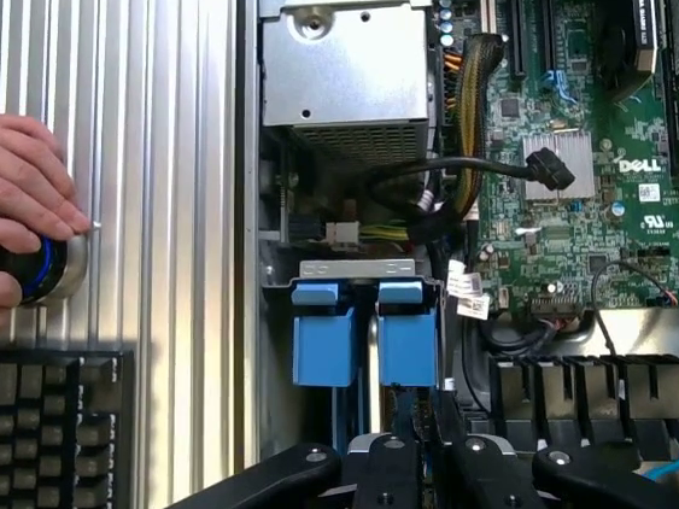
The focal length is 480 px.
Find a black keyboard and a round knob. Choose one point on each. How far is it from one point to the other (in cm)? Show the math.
Black keyboard: at (65, 401), depth ≈ 31.2 cm
Round knob: at (50, 274), depth ≈ 33.3 cm
Difference in the image plane ≈ 8.6 cm
Depth difference = 33.3 − 31.2 = 2.1 cm
Straight-line distance = √(difference in the image plane² + depth difference²) = √(8.6² + 2.1²) = 8.9 cm
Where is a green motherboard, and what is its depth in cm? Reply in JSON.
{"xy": [677, 223], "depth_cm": 30.7}
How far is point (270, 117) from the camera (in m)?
0.18
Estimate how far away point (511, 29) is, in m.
0.32
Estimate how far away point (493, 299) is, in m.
0.31
